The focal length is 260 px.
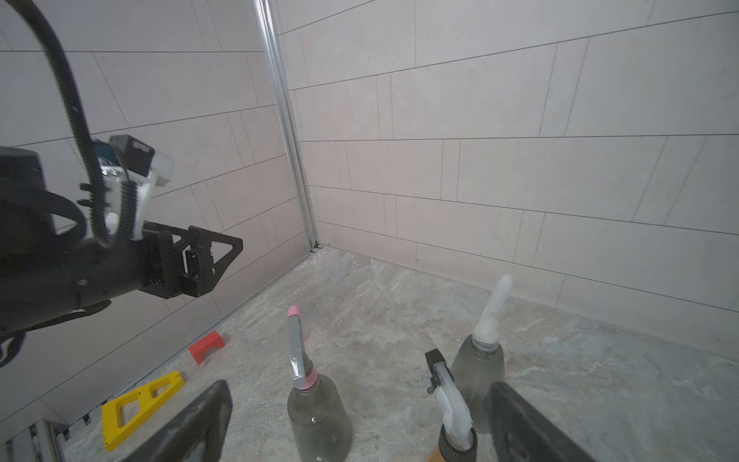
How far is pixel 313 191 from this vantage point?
84.8 centimetres

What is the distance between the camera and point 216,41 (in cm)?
59.2

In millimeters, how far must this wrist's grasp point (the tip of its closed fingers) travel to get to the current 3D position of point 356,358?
452

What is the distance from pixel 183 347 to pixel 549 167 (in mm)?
900

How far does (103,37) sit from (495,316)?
2.501ft

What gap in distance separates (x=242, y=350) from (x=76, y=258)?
0.424 metres

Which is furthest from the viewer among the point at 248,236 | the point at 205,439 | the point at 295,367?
the point at 248,236

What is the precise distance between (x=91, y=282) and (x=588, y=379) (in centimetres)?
66.0

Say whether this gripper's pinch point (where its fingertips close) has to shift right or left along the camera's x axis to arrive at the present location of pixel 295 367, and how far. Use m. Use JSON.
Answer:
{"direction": "left", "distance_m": 0.075}

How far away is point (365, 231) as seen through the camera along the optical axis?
796 millimetres

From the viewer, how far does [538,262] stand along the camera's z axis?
541 mm

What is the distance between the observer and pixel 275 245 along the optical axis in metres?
0.829

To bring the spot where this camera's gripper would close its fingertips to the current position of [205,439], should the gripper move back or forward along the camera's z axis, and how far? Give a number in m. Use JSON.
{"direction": "back", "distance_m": 0.017}

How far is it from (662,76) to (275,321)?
773mm

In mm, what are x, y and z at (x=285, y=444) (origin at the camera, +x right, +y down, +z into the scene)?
(-115, 292, 407)

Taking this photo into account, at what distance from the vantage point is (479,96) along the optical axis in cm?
47.0

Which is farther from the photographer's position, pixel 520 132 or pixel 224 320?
pixel 224 320

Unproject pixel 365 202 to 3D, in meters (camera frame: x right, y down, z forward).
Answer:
(0.019, -0.114, 0.743)

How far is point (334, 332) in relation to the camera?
22.84 inches

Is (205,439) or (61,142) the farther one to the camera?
(61,142)

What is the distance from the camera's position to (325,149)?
0.743 meters

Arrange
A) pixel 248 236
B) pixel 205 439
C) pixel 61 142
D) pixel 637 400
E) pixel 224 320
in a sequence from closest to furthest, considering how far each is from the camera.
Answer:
1. pixel 205 439
2. pixel 637 400
3. pixel 61 142
4. pixel 224 320
5. pixel 248 236

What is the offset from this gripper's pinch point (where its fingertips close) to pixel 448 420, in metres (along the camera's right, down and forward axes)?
(0.076, 0.088, 0.124)

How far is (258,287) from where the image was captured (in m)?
0.816

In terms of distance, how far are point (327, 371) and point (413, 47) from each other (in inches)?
23.87

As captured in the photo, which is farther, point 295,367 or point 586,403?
point 586,403

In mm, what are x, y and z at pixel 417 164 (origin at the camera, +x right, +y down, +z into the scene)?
(137, -174, 600)
